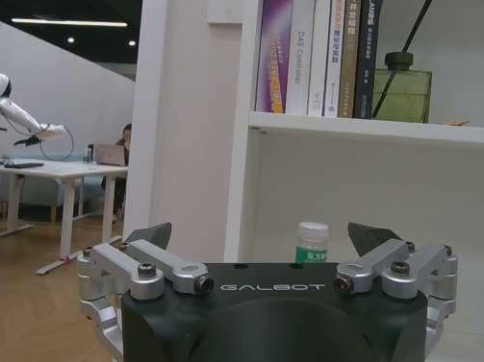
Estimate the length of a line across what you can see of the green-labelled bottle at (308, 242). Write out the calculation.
Physical span ≈ 3.8 cm
Edge pixels: (297, 242), (327, 243)
Span in pixels = √((327 - 297)² + (243 - 242)²) = 30 px
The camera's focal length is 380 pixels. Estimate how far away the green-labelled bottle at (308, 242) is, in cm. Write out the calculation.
Depth = focal length · physical span / span in pixels = 380 · 3.8 / 30 = 48.1 cm
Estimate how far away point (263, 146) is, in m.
0.712
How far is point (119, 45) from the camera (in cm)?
608.1
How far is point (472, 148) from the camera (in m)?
0.577
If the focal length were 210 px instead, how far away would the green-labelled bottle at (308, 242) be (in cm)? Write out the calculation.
Depth = focal length · physical span / span in pixels = 210 · 3.8 / 30 = 26.6 cm
